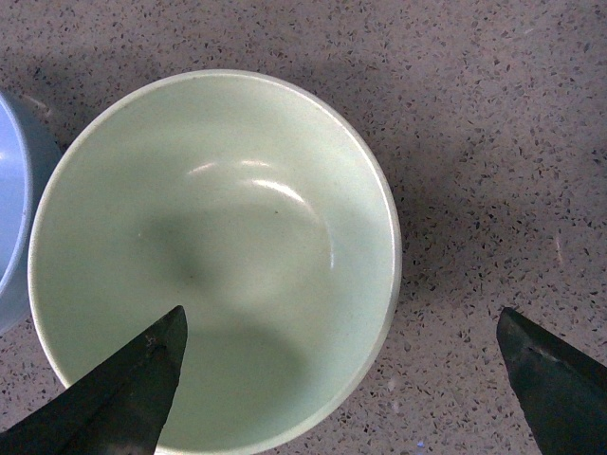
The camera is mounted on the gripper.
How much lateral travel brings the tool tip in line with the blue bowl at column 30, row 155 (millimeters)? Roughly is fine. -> left: 113 millimeters
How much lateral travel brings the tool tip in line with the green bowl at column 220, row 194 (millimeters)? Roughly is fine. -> left: 49 millimeters
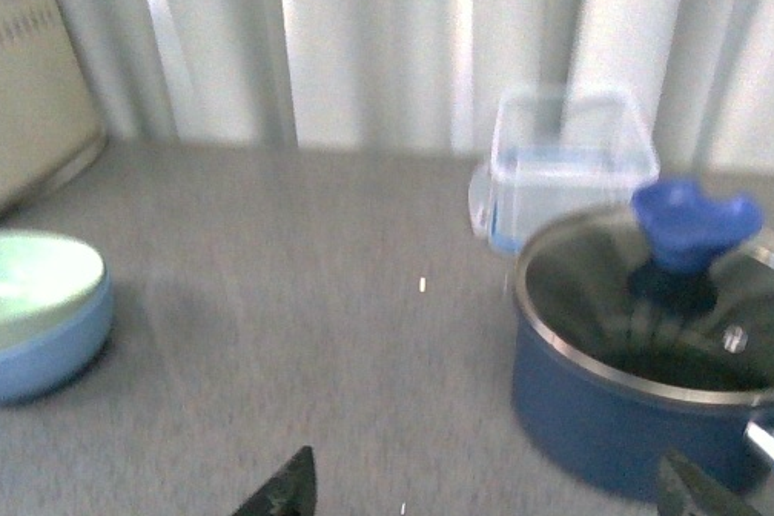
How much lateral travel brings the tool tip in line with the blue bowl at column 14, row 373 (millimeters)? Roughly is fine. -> left: 248 millimeters
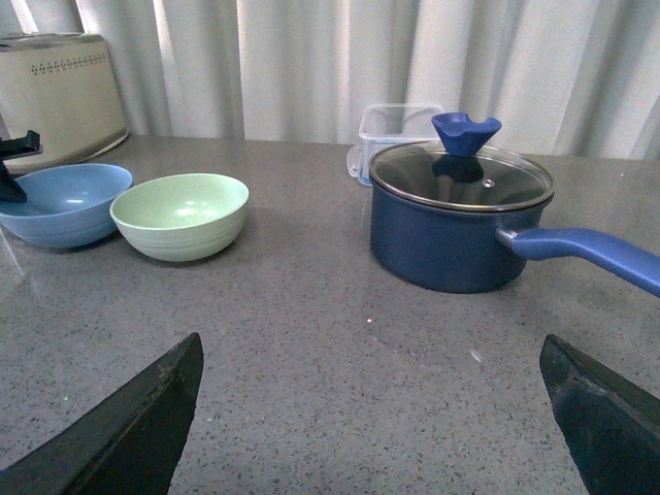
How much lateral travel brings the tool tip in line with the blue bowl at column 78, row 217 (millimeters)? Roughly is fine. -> left: 260 millimeters
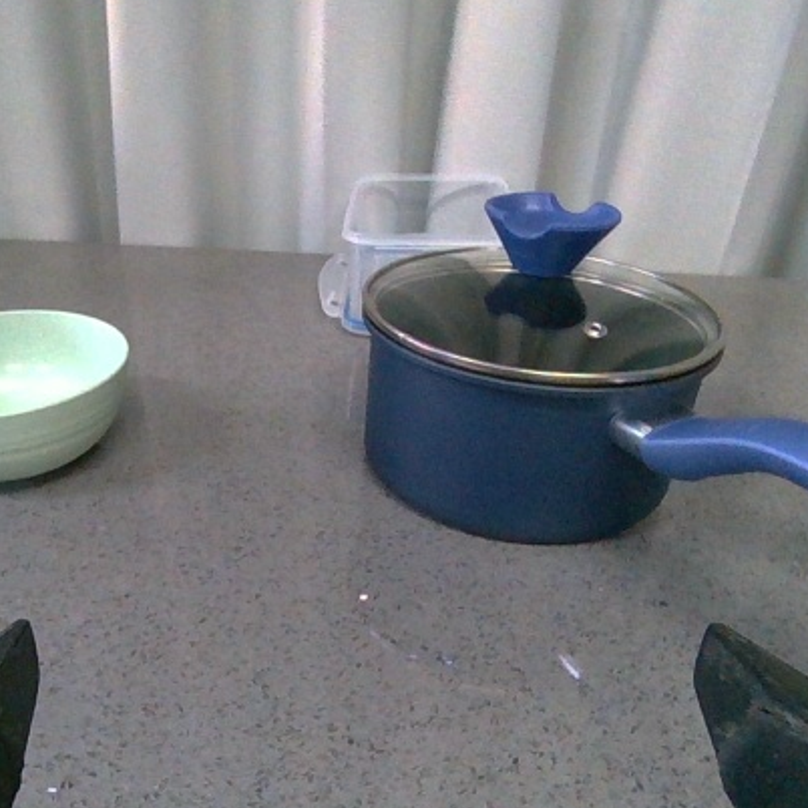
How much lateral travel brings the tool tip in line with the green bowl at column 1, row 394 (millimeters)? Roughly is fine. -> left: 179 millimeters
